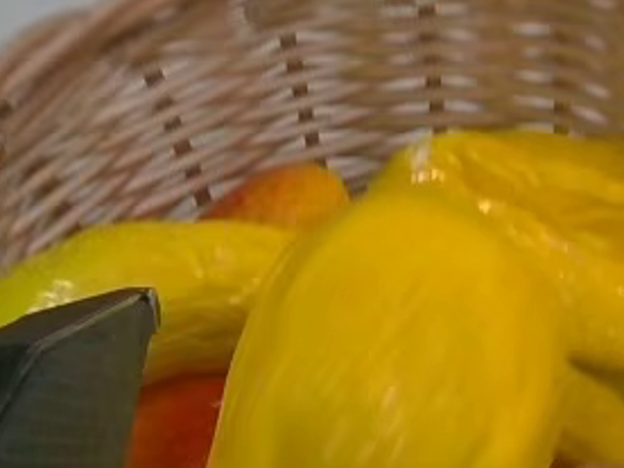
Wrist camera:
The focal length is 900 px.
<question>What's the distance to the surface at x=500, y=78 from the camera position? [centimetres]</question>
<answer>19.9 centimetres</answer>
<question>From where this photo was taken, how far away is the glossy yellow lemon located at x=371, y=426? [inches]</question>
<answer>4.5 inches</answer>
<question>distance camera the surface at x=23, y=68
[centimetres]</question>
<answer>18.1 centimetres</answer>
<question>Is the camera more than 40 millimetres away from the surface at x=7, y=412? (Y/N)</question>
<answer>Y</answer>
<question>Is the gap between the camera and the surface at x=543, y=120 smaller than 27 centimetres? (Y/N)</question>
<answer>Y</answer>
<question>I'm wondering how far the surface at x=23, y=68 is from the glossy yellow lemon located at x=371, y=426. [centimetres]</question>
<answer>10.8 centimetres</answer>
